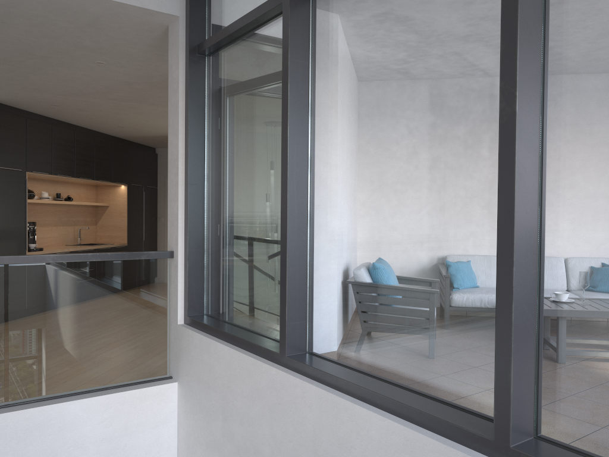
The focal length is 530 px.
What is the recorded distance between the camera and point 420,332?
6.72ft

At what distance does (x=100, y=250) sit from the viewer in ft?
28.1

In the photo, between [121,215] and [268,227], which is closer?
[268,227]

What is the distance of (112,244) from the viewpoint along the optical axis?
354 inches

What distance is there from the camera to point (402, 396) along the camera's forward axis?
79.8 inches

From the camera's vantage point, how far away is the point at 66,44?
419 cm

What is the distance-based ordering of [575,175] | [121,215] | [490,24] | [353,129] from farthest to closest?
[121,215] > [353,129] > [490,24] > [575,175]

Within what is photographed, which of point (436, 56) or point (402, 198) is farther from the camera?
point (402, 198)

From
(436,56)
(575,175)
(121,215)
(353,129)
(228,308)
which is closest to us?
(575,175)

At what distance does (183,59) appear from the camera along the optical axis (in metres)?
3.61

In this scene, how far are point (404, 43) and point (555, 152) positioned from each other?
2.64ft

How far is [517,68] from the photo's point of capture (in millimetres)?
1565

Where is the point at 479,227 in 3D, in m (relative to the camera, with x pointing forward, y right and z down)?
(1.82, 0.61, 0.00)

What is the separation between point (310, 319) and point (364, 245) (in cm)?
56

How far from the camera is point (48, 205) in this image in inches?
322

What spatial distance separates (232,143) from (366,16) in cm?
131

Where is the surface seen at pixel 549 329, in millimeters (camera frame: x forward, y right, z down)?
(1616, 752, 311)

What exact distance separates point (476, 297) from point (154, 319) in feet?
8.08

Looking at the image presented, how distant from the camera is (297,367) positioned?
2514mm

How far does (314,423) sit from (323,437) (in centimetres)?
8

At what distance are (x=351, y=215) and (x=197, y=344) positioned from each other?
1.54 meters

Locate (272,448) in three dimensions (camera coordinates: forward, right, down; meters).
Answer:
(2.62, -0.16, 1.10)

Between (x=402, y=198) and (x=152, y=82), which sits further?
(x=152, y=82)
